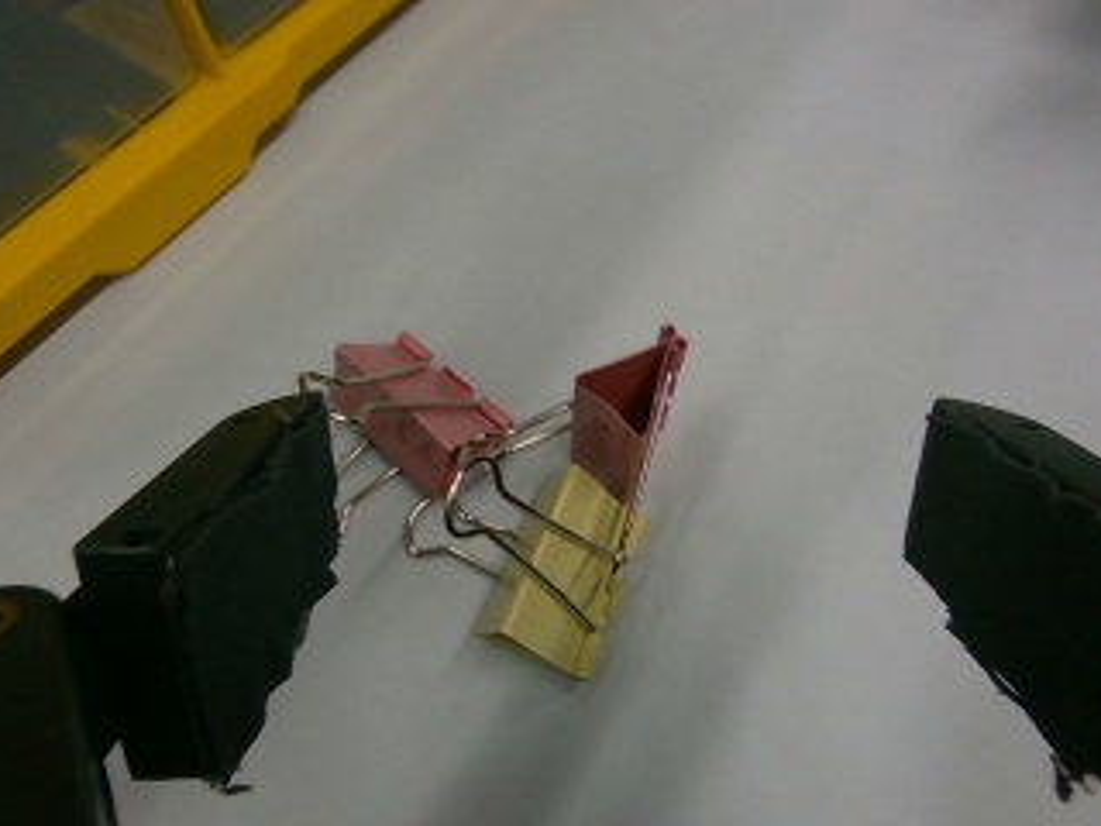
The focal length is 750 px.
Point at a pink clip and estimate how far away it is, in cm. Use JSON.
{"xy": [418, 407], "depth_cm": 18.1}
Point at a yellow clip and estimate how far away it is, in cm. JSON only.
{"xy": [524, 621], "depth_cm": 16.0}
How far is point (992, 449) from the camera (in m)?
0.082
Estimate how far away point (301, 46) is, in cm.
23.6
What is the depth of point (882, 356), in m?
0.213
